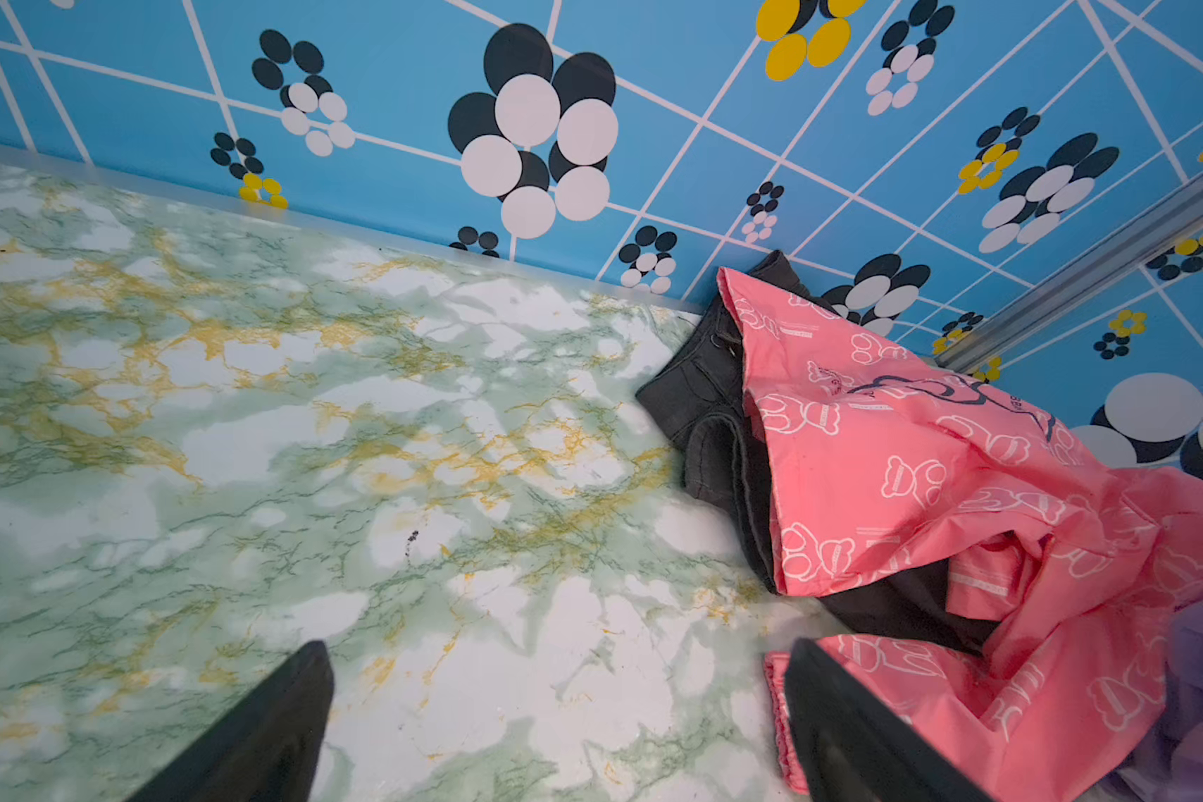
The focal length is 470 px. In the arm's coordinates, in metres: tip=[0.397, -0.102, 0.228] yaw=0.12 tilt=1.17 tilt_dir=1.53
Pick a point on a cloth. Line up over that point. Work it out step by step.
Cloth: at (693, 395)
Going straight down, the gripper lands at: (402, 750)
Error right in the image: about 0.221 m
Error up in the image: about 0.264 m
Image right, in the arm's axes = (cos(yaw), sin(yaw)) = (cos(0.12), sin(0.12)) = (0.993, 0.120)
Image up, in the arm's axes = (-sin(yaw), cos(yaw)) = (-0.120, 0.993)
Move = error right * image right + error up * image up = 0.221 * (0.993, 0.120) + 0.264 * (-0.120, 0.993) = (0.188, 0.289) m
Target = tip + move = (0.397, -0.102) + (0.188, 0.289) = (0.585, 0.187) m
Length of the move = sqrt(0.188^2 + 0.289^2) = 0.345 m
Lined up to begin with (within 0.02 m)? 0.345 >= 0.02, so no
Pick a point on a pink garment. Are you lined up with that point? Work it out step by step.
Pink garment: at (923, 468)
Going straight down, the gripper lands at: (402, 750)
Error right in the image: about 0.361 m
Error up in the image: about 0.172 m
Image right, in the arm's axes = (cos(yaw), sin(yaw)) = (cos(0.12), sin(0.12)) = (0.993, 0.120)
Image up, in the arm's axes = (-sin(yaw), cos(yaw)) = (-0.120, 0.993)
Move = error right * image right + error up * image up = 0.361 * (0.993, 0.120) + 0.172 * (-0.120, 0.993) = (0.338, 0.214) m
Target = tip + move = (0.397, -0.102) + (0.338, 0.214) = (0.735, 0.112) m
Length of the move = sqrt(0.338^2 + 0.214^2) = 0.400 m
Lined up (within 0.02 m)? 0.400 >= 0.02, so no
